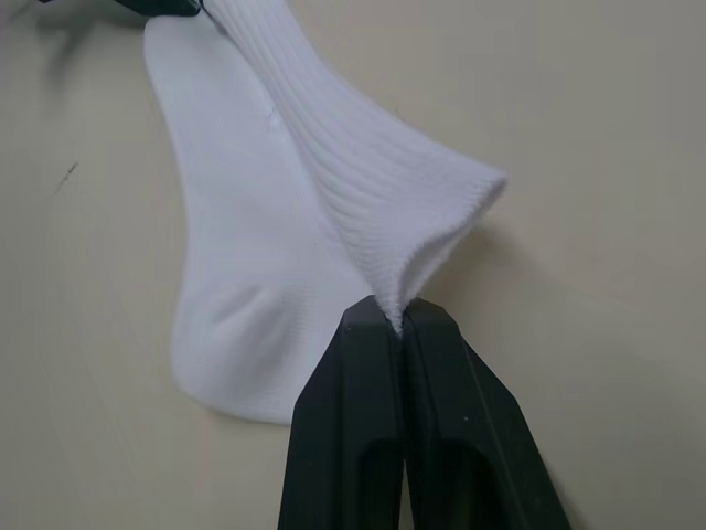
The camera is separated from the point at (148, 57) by 18.2 cm.
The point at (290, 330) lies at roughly 10.2 cm from the camera.
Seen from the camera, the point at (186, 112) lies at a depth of 16.1 cm.
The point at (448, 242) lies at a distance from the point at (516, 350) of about 3.0 cm.
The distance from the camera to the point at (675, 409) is 9.3 cm.
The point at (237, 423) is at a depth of 10.0 cm.
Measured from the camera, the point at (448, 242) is 10.0 cm away.
